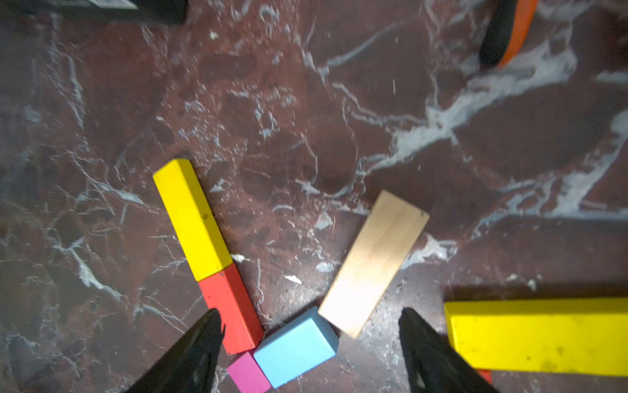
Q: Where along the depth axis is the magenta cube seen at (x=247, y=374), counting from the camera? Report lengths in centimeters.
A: 17.2 centimeters
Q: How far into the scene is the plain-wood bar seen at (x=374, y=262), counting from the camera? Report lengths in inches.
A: 5.4 inches
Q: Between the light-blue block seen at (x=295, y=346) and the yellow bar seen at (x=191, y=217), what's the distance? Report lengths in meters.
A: 0.120 meters
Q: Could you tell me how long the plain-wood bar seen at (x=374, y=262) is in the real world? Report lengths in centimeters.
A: 8.9 centimeters
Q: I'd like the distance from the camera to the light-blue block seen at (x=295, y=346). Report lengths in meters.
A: 0.158 meters
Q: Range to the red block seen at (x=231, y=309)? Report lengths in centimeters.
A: 17.2 centimeters
